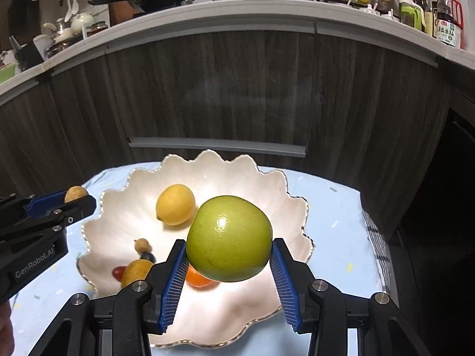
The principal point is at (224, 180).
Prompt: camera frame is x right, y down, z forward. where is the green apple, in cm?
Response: (0.1, 2.1, 9.7)

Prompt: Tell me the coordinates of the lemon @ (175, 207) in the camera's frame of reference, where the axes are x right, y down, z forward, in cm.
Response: (-7.1, 2.7, 28.5)

